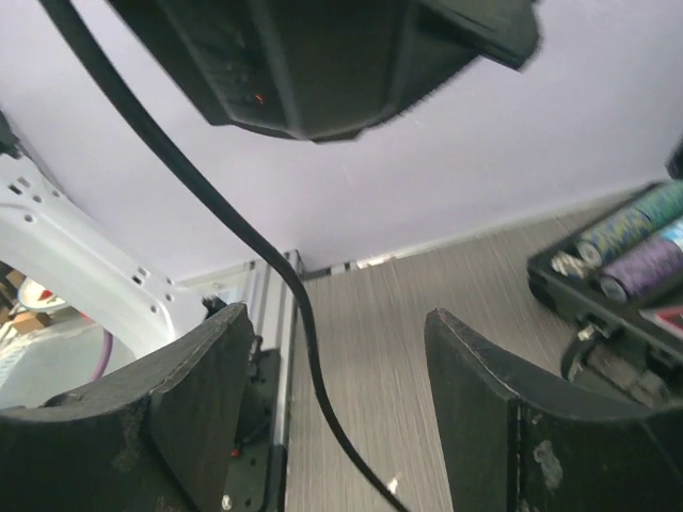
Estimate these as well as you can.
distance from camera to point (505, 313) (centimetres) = 51
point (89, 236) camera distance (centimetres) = 36
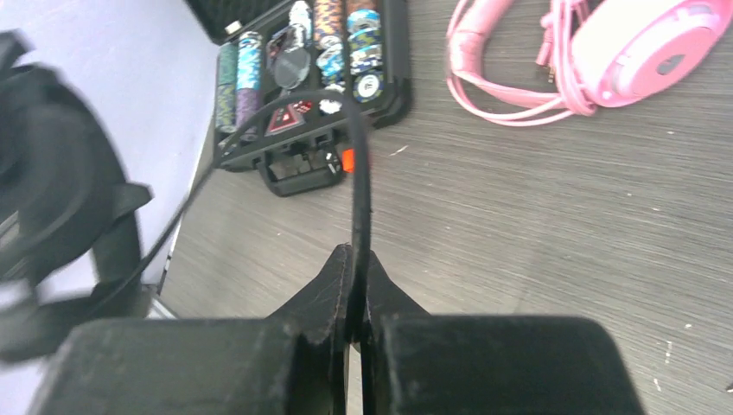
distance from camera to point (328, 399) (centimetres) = 6
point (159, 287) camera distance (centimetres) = 75
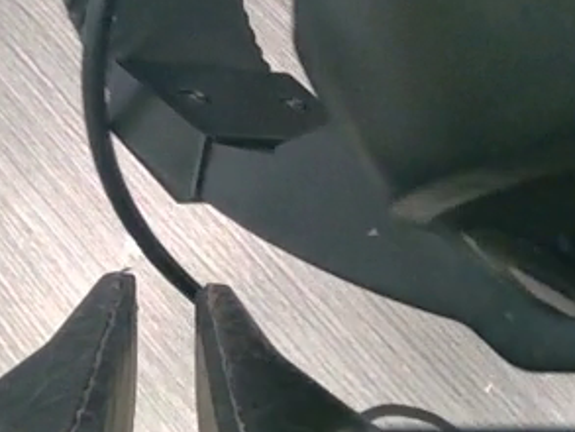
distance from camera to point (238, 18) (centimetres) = 14
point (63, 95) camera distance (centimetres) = 41
